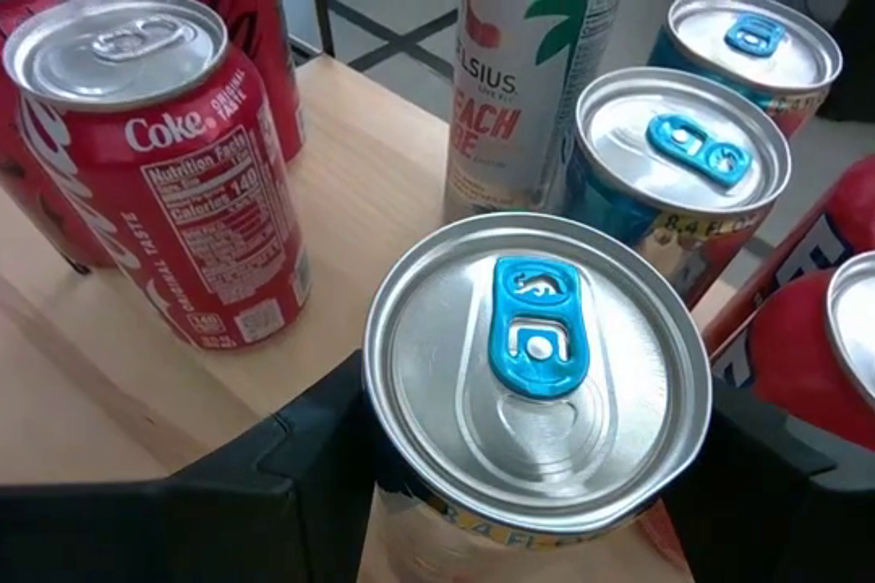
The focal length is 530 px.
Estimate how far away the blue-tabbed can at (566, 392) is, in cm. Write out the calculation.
Real span ~ 4.9 cm
Edges: (372, 406), (710, 383)
Apparent span = sqrt((710 - 372)**2 + (406 - 383)**2) = 339 px
Distance from the camera = focal length * real span / apparent span = 530 * 4.9 / 339 = 7.7 cm
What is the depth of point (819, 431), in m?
0.069
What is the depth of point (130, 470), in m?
0.235
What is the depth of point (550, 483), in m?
0.067
